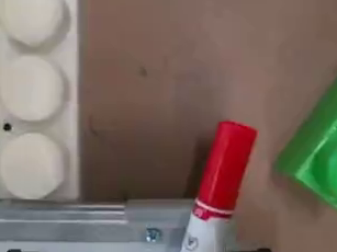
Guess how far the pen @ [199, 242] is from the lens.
160mm
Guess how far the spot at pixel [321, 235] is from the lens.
210mm
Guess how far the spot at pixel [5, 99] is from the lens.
170mm
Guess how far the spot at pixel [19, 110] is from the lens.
170mm
